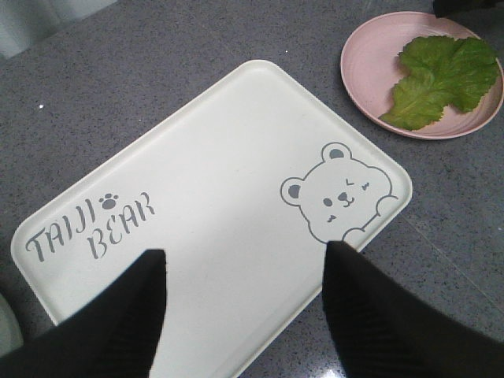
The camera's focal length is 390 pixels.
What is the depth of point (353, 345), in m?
0.097
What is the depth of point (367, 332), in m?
0.087
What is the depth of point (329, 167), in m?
0.445
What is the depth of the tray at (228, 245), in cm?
42.3
